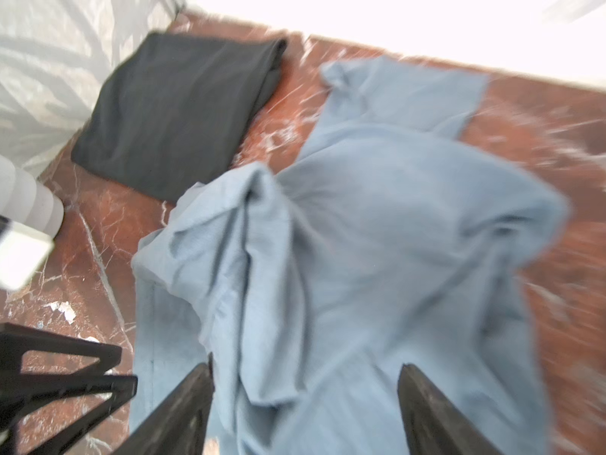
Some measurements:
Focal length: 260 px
**Question:** Distance between the black t-shirt near (176, 110) and the bunched grey cloth near (381, 236) please
**Answer:** Approximately 30.4 centimeters.

**Question:** Between the surface at (310, 373) and the black t-shirt near (176, 110), how much farther out is the latter?
**Answer:** Estimated 12.0 centimeters.

**Question:** How far does the camera sit from the bunched grey cloth near (381, 236)?
**Answer:** Depth: 25.2 centimeters.

**Question:** How far back from the lens is the surface at (366, 14)?
**Answer:** It's roughly 36.4 centimeters from the lens.

